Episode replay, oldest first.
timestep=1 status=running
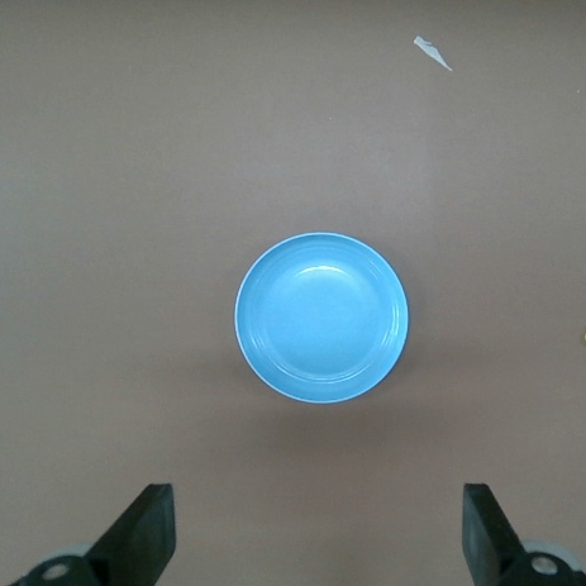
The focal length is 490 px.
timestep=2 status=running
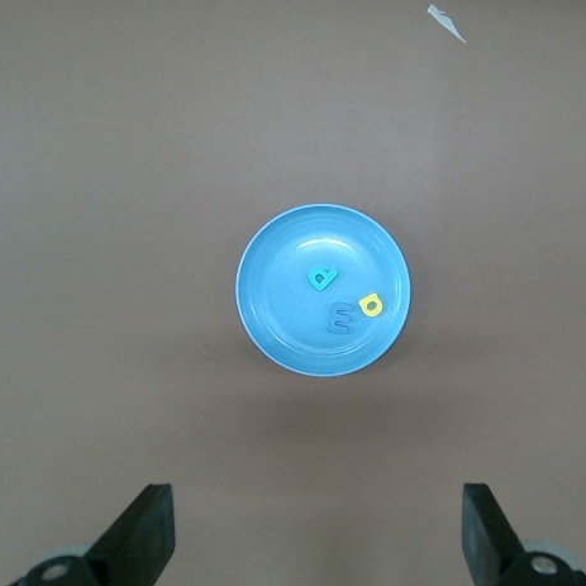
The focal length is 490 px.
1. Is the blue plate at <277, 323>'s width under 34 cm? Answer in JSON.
{"estimate": true}
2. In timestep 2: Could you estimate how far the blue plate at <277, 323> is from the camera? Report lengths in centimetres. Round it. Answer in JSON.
{"estimate_cm": 58}
